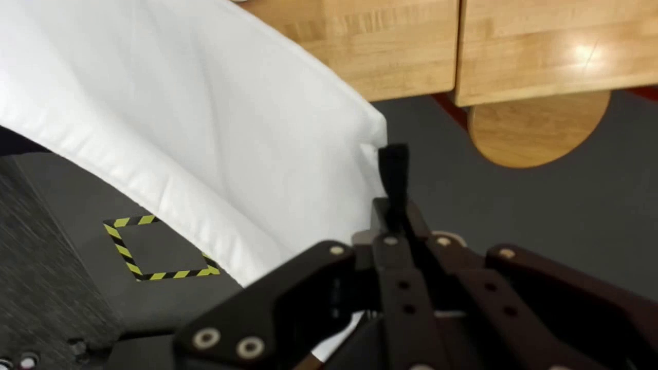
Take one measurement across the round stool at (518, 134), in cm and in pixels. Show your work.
Real span ≈ 31.3 cm
Endpoints: (471, 140), (597, 125)
Span in the image = sqrt((597 - 471)^2 + (140 - 125)^2) = 127 px
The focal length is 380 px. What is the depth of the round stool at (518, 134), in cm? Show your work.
Distance = focal length * real span / span in the image = 380 * 31.3 / 127 = 93.7 cm
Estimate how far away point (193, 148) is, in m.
0.206
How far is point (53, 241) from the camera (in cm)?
178.3
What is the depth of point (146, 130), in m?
0.214
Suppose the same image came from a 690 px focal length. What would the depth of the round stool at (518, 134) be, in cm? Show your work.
Distance = focal length * real span / span in the image = 690 * 31.3 / 127 = 170.1 cm
